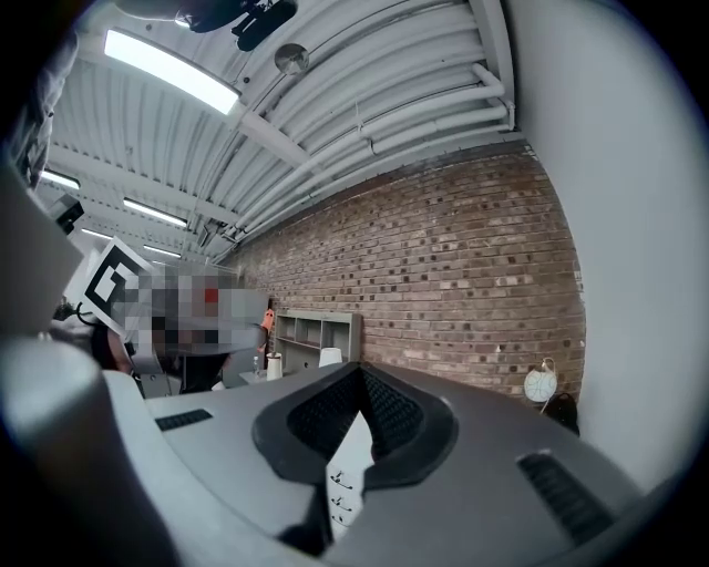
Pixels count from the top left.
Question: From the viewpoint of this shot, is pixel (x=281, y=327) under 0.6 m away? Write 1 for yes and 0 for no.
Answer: 0

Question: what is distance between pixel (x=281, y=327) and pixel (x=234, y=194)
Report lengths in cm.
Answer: Approximately 216.6 cm

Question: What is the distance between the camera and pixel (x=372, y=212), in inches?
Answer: Approximately 51.9 in

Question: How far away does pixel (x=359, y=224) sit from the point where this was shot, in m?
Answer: Approximately 1.367 m

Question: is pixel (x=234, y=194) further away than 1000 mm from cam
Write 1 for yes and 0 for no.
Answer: 1

